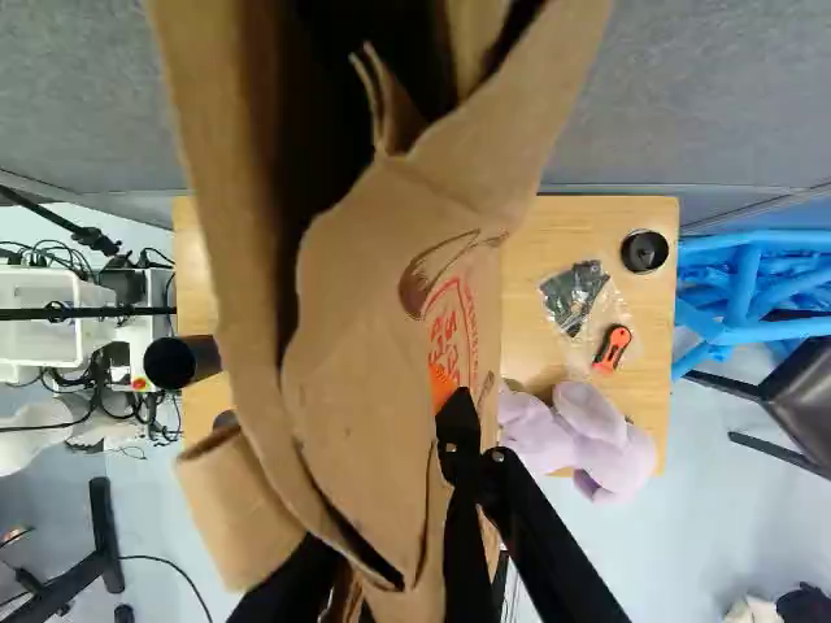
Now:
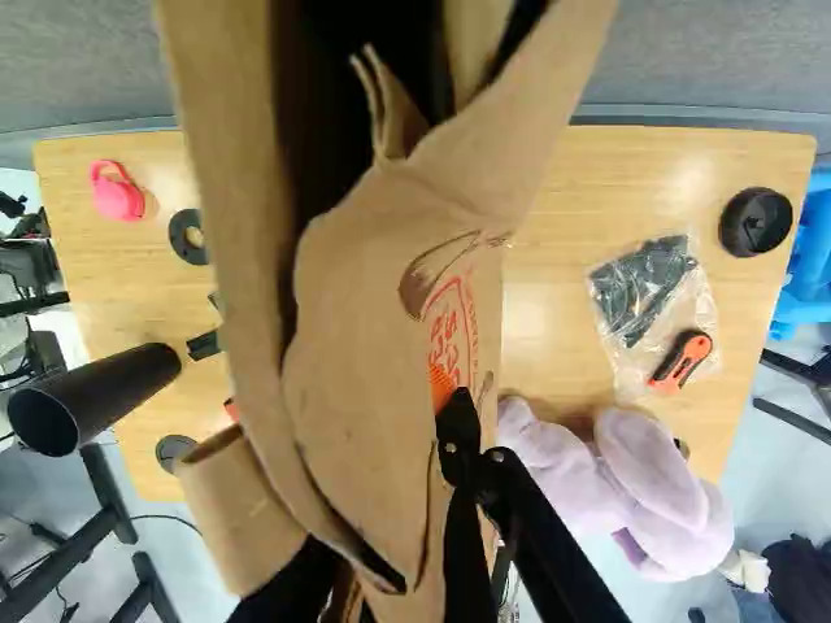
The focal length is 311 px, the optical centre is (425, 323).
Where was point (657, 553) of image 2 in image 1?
[601, 476]
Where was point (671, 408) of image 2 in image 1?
[613, 386]
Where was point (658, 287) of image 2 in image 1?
[586, 294]
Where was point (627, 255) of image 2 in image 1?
[563, 273]
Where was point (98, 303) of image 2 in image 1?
[197, 303]
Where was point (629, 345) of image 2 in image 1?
[571, 335]
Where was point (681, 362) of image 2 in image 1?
[610, 348]
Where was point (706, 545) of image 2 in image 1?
[633, 460]
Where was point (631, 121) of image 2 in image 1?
[558, 194]
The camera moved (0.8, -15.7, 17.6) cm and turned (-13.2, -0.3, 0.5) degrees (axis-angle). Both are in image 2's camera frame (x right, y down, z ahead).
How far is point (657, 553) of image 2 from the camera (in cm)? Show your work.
In image 1: (601, 476)
Lens distortion: too large to triangulate
Estimated depth ≈ 37.1 cm
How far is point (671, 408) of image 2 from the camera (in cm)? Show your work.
In image 1: (613, 386)
Lens distortion: small
Corrected for the turn = (613, 386) rotated by (13.2, 0.3, -0.5) degrees = (612, 312)
Shift in y = 312 - 408 = -96 px
Pixels from centre = 312 - 323 = -11 px
Depth = (focal length * move down - pixels from centre * move ahead) / shift = (311 * (-15.7) - (-11) * 17.6) / (-96) = (-4882.7 - (-193.6)) / (-96) = -4689.1 / (-96) = 48.8 cm
